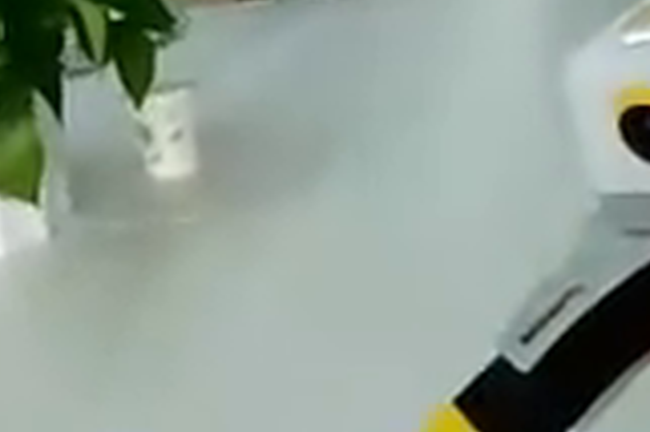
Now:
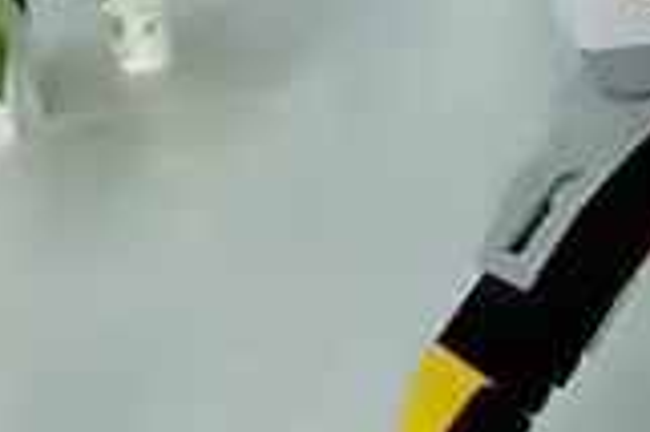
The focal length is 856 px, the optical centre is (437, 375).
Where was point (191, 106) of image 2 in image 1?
[217, 215]
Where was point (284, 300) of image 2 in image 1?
[303, 422]
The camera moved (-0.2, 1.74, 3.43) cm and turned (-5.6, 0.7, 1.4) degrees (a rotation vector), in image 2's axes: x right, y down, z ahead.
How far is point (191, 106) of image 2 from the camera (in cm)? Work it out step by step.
Same point in image 1: (217, 215)
Lens distortion: too large to triangulate
Depth ~ 59.0 cm
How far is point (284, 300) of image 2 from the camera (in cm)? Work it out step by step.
Same point in image 1: (303, 422)
Lens distortion: small
With the camera's turn undone = (303, 422) rotated by (5.6, -0.7, -1.4) degrees = (293, 342)
Shift in y = 342 - 300 = 42 px
Pixels from centre = 342 - 375 = -33 px
Depth = (focal length * move down - pixels from centre * move ahead) / shift = (856 * 1.74 - (-33) * 3.43) / 42 = (1489.44 - (-113.19)) / 42 = 1602.63 / 42 = 38.2 cm
